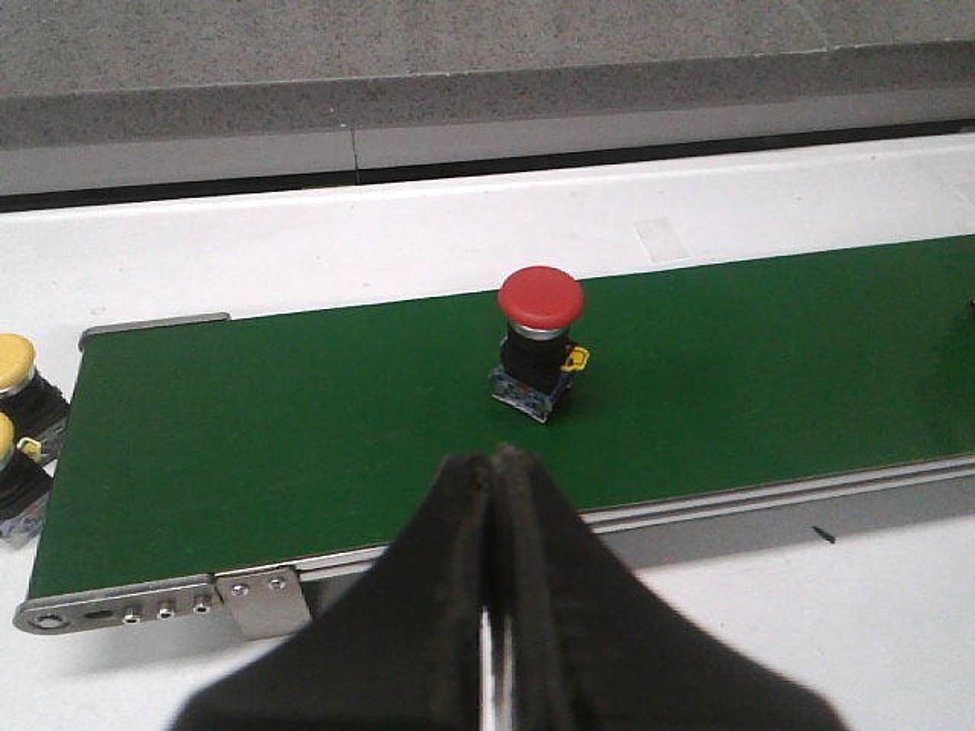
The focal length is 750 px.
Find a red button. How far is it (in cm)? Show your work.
Pixel: (540, 297)
Endpoints: (498, 296), (584, 296)
Apparent size = 584 - 498 = 86 px
True size ~ 3.8 cm
Distance from the camera = focal length * true size / apparent size = 750 * 3.8 / 86 = 33.1 cm
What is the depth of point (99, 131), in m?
0.540
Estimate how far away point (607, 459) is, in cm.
36.4
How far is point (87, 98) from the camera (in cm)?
51.6
